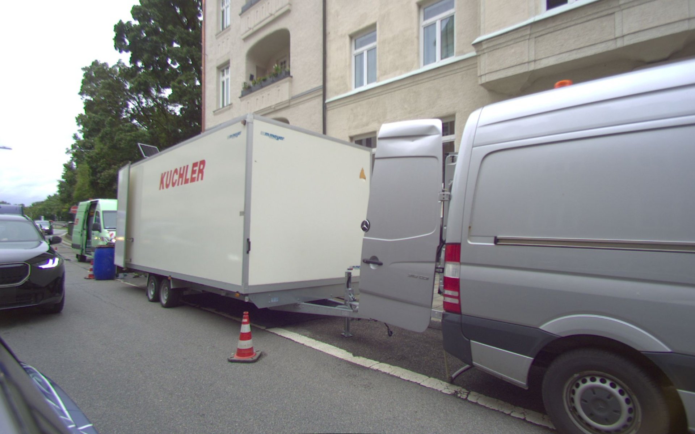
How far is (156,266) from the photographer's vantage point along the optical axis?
6.79 meters

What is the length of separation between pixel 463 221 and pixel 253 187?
274 centimetres

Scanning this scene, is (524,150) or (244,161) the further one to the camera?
(244,161)

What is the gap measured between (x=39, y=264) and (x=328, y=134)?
4.96 meters

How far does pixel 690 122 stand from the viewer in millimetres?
2189

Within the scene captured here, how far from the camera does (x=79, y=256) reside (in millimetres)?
15188

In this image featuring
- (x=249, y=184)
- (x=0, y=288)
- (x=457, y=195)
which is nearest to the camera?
(x=457, y=195)

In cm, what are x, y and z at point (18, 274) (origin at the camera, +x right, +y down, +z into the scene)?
(-484, 86, 540)

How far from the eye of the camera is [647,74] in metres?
2.37

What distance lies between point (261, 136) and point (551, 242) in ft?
11.9

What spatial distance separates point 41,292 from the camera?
547 centimetres

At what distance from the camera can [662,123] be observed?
2.28m

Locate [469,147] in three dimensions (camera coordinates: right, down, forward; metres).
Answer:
(1.10, -0.58, 3.12)

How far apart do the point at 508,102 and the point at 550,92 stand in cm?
31

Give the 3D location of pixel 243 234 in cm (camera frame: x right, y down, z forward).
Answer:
(-126, 24, 462)

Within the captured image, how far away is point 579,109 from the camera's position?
2.60 meters

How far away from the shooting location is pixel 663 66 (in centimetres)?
230

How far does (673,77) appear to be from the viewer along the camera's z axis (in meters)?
2.27

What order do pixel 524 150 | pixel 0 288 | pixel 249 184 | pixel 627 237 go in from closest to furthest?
pixel 627 237
pixel 524 150
pixel 249 184
pixel 0 288

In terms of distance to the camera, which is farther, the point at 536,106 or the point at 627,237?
the point at 536,106

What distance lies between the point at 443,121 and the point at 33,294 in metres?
6.42

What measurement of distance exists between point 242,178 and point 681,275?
4260mm

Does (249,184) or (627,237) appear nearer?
(627,237)
